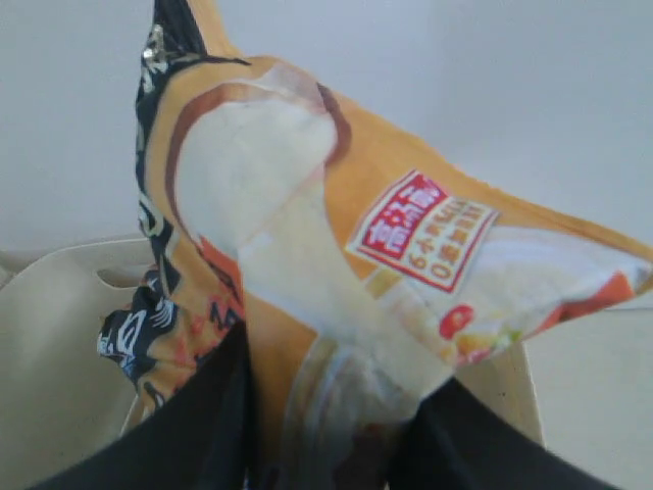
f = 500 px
> In this image, which is closer: point (617,34) or point (442,402)?
Point (442,402)
> Say whether point (566,200) sits closer to the lens than point (391,286) does.
No
> Is point (459,129) further away from the camera than point (102,195)?
No
> Would point (530,446) be more than 3 centimetres from the camera in this shot?
Yes
> How far is point (391,286) located from point (102,195)? In cm, please.
31.2 centimetres
> Distance of point (530,446) relative to point (442,402)? In cm, please.
1.3 centimetres
> Please determine how far apart point (566,200) and point (459,129) are. In cm, please.
7.7 centimetres
